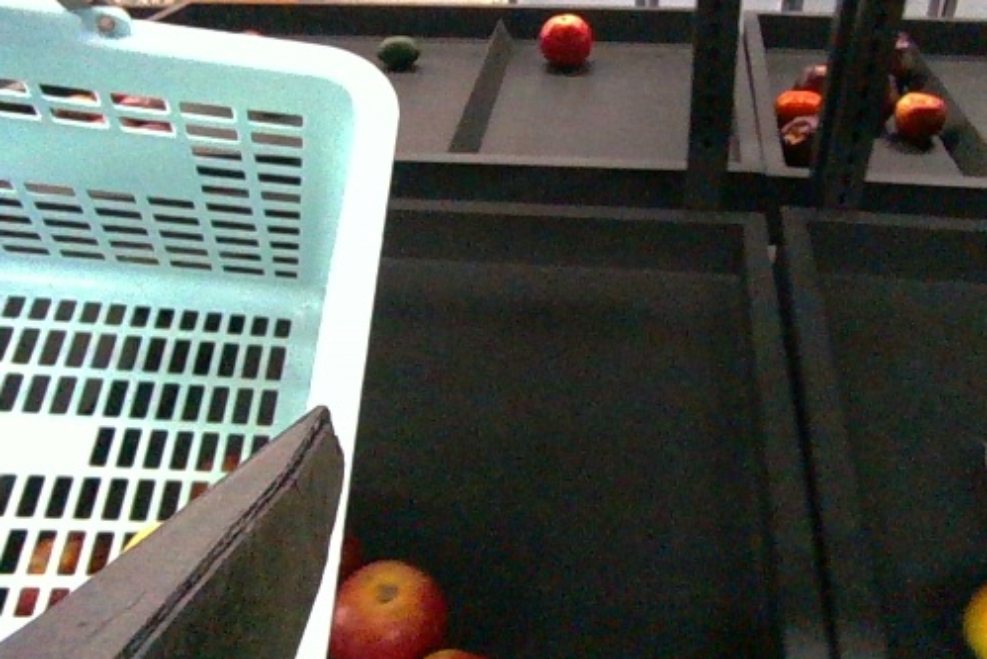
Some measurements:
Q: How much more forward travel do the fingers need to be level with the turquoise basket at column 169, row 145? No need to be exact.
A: about 28 centimetres
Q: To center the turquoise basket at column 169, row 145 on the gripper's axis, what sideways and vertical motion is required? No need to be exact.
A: 21 centimetres to the left, 8 centimetres down
